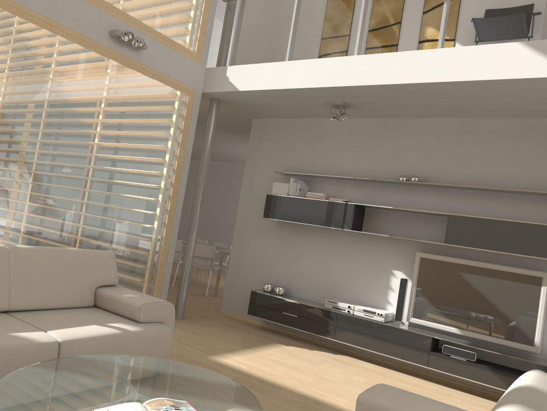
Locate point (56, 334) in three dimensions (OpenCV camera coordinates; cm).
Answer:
(-128, 76, 278)

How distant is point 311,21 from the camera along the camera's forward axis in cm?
623

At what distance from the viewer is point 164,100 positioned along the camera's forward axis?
517cm

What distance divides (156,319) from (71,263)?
75cm

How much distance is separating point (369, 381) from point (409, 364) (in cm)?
83

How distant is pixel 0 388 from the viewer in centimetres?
204

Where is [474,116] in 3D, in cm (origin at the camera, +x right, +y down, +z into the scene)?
(207, -91, 487)

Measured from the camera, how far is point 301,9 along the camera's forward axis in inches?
250

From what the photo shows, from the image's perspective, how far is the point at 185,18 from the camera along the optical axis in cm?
530

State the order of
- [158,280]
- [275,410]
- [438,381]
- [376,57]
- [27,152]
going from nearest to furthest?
[275,410] → [27,152] → [376,57] → [438,381] → [158,280]

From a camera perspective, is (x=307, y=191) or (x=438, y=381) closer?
(x=438, y=381)

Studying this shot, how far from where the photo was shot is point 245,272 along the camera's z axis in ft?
20.6

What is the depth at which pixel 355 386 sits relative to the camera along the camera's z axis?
412 centimetres

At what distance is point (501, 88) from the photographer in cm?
397

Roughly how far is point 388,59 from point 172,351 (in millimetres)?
3308

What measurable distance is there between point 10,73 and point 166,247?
2.40m

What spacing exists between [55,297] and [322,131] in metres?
3.71

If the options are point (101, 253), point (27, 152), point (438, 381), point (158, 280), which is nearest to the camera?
point (101, 253)

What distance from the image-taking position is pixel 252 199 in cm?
638

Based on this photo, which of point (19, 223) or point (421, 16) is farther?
point (421, 16)

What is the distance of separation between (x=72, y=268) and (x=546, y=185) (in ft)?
13.9

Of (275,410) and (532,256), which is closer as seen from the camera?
(275,410)

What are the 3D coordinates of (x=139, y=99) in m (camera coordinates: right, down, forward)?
(-1.39, -1.09, 4.89)
